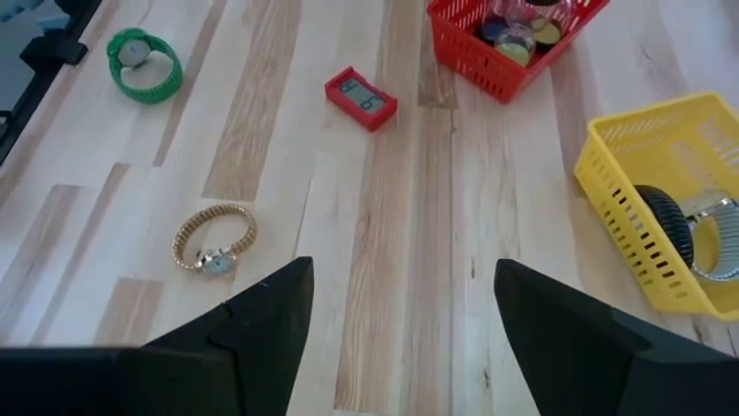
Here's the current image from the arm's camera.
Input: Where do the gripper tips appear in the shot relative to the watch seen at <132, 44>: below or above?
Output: The gripper tips appear below the watch seen at <132, 44> in the shot.
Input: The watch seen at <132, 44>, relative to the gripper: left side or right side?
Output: left
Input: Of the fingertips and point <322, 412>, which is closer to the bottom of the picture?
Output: Point <322, 412> is nearer the bottom of the picture than the fingertips.
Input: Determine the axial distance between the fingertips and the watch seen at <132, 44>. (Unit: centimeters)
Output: Still 29.3 cm.
